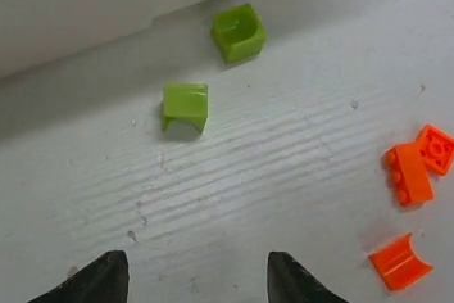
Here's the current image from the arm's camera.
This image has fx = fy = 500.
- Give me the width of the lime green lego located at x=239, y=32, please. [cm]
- Probably around 1.9 centimetres.
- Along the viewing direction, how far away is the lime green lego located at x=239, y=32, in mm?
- 196 millimetres.
